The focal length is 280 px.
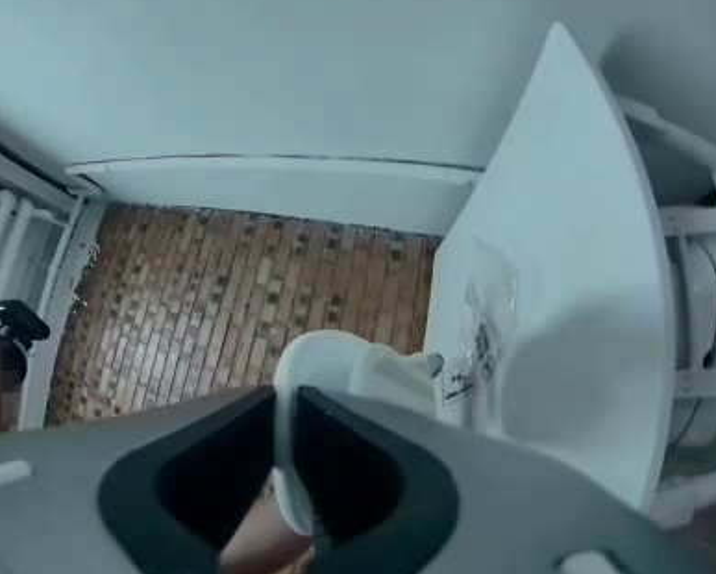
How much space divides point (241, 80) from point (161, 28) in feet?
0.614

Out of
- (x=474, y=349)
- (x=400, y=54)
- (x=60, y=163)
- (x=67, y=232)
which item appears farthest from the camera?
(x=67, y=232)

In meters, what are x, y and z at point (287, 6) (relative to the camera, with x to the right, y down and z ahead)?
(-0.081, -0.415, 0.287)

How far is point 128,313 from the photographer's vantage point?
1.032 metres

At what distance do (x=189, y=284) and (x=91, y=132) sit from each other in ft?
2.356

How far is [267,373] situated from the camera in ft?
3.201

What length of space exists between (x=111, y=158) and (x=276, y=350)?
100.6 cm

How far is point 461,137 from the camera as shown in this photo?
54.1 centimetres

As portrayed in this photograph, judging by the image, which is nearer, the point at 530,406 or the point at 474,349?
the point at 530,406

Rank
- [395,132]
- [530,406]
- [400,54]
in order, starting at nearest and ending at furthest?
[530,406], [400,54], [395,132]

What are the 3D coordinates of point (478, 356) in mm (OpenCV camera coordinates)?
(199, 114, 461)

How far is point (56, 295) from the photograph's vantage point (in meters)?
1.002

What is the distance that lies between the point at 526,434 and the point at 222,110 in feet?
2.552

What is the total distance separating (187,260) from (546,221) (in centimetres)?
123.6

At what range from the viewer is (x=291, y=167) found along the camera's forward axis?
0.695 metres

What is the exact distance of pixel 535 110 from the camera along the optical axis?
31.1 cm

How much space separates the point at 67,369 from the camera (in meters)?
0.969

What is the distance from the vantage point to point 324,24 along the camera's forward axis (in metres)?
0.322

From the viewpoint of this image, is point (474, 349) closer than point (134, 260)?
Yes

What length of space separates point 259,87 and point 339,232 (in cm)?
65.9

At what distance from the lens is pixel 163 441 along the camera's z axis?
0.055 m

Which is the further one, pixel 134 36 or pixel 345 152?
pixel 345 152

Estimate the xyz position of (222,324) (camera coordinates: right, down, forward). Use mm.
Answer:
(-522, 160, 1015)
